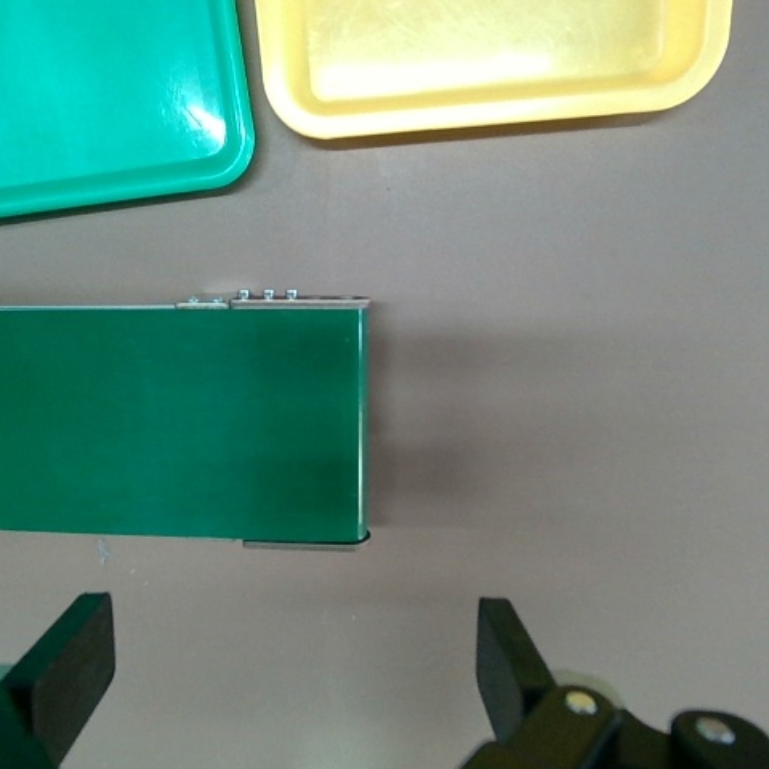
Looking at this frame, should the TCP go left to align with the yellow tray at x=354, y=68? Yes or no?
no
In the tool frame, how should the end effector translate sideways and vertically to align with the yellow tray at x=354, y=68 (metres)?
Go 0.021 metres right and 0.232 metres up.
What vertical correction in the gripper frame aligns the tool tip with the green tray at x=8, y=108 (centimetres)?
Move 21.6 centimetres up.
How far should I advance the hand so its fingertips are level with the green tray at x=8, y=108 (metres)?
0.275 metres more.
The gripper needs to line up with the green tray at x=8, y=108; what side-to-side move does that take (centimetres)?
I'd say 20.9 centimetres left.
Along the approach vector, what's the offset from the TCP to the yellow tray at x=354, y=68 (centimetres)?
25.0 centimetres ahead.
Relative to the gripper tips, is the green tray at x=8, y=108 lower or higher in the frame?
In the frame, the green tray at x=8, y=108 appears higher than the gripper tips.
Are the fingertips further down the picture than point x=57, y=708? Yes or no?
No.
